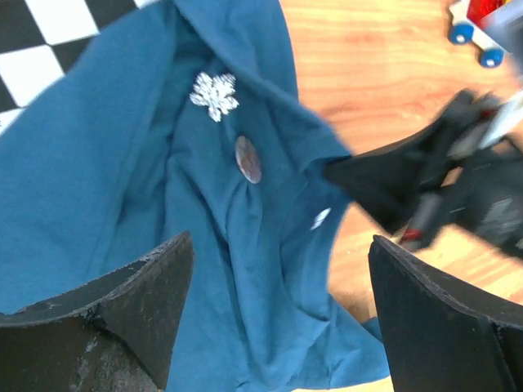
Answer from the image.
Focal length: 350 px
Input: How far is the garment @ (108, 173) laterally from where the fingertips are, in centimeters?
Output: 13.1 cm left
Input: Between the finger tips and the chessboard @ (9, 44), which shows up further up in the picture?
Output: the chessboard @ (9, 44)
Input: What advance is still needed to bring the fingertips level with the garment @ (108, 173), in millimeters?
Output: ~101 mm
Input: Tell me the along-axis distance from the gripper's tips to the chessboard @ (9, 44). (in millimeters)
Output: ~163 mm
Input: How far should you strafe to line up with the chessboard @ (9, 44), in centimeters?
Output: 19.7 cm left
